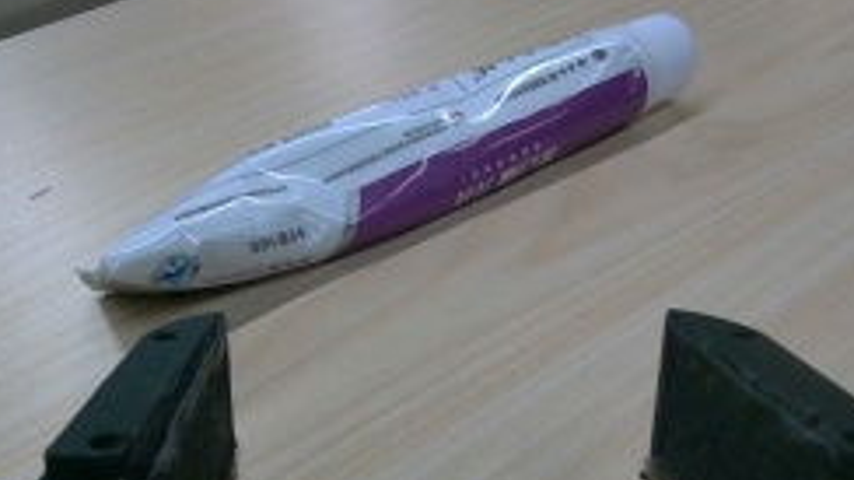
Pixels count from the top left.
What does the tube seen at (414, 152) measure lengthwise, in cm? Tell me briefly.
The longest measurement of the tube seen at (414, 152) is around 19.0 centimetres.
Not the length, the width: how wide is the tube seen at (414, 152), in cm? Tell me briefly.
In reality, the tube seen at (414, 152) is 3.5 centimetres wide.
